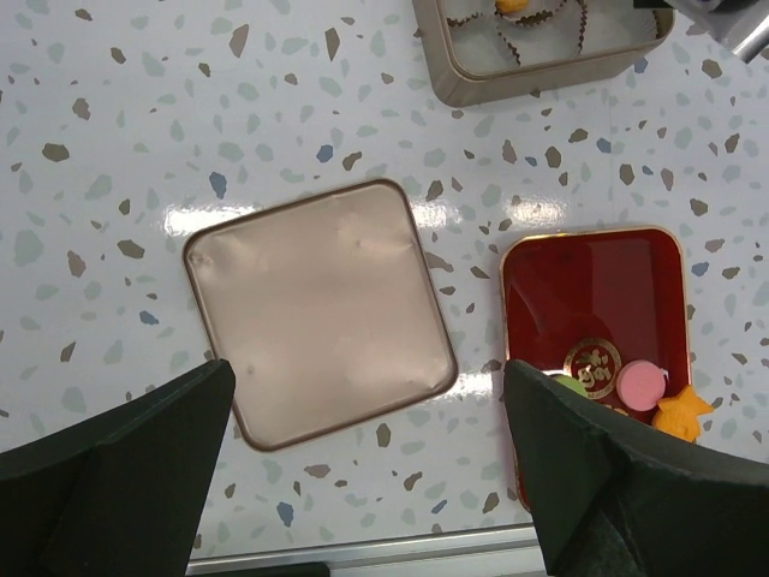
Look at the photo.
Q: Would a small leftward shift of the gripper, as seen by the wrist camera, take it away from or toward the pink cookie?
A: away from
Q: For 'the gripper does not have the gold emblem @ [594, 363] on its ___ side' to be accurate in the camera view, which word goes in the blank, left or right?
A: left
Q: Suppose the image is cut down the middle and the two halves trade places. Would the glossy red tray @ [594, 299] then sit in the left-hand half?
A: yes
